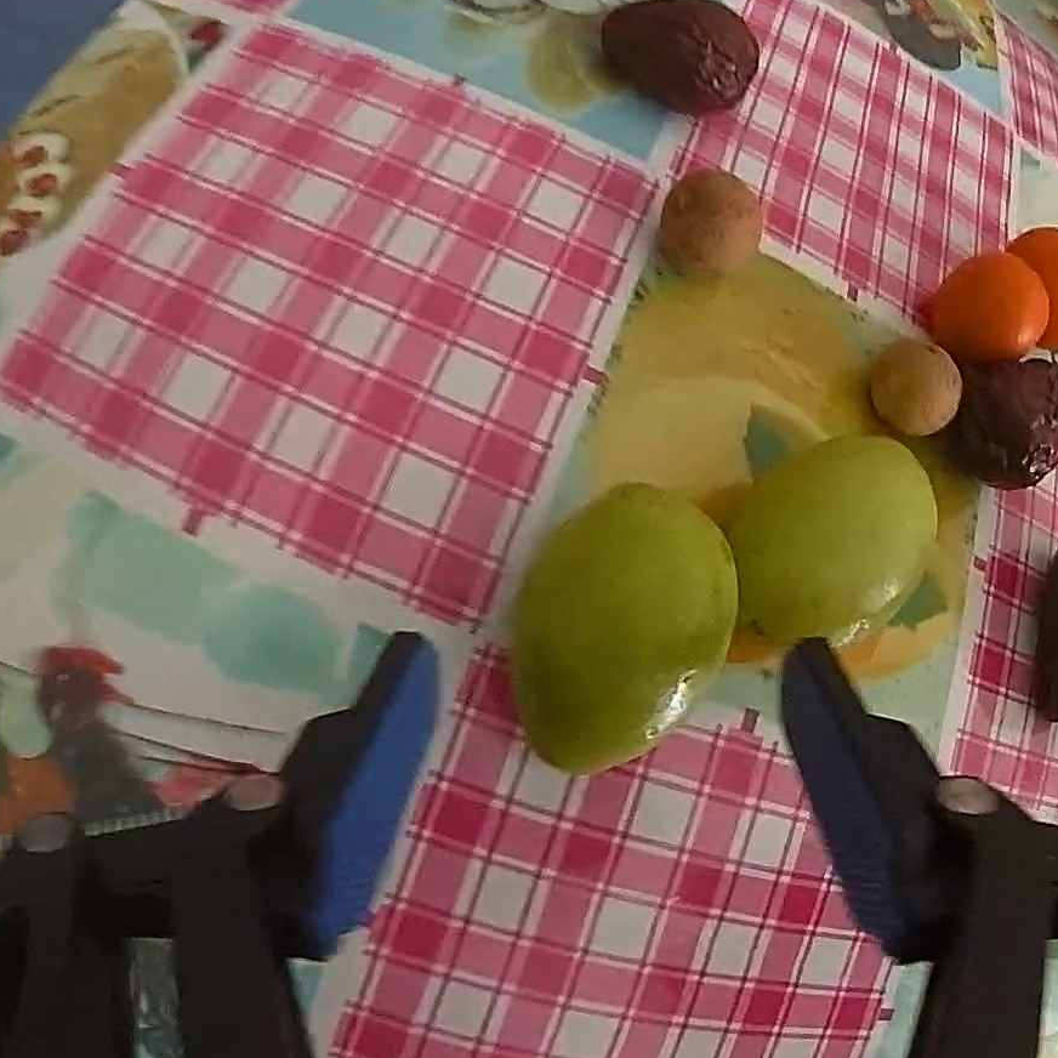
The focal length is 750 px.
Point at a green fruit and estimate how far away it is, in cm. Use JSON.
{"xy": [626, 607], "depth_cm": 11.9}
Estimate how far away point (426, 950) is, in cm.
11.8
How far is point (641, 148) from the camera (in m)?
0.191
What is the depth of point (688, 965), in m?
0.130
